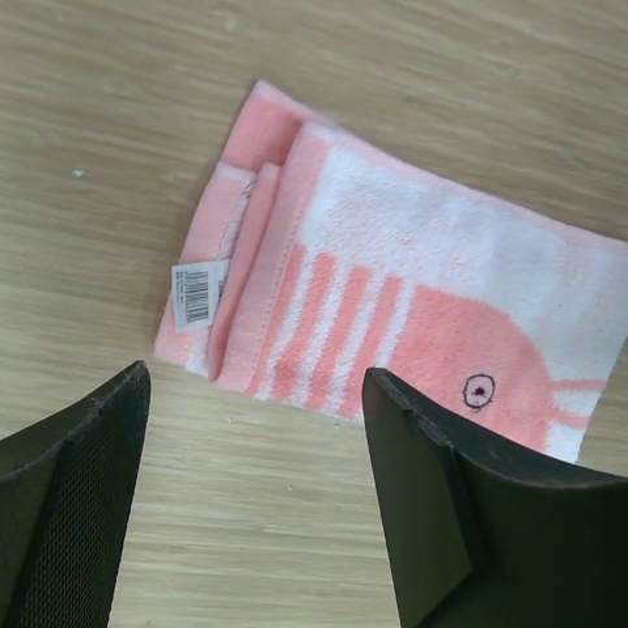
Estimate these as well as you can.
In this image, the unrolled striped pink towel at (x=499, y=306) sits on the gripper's right.
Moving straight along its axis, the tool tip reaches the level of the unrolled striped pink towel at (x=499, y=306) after 92 mm.
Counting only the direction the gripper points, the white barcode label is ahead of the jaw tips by 80 mm.
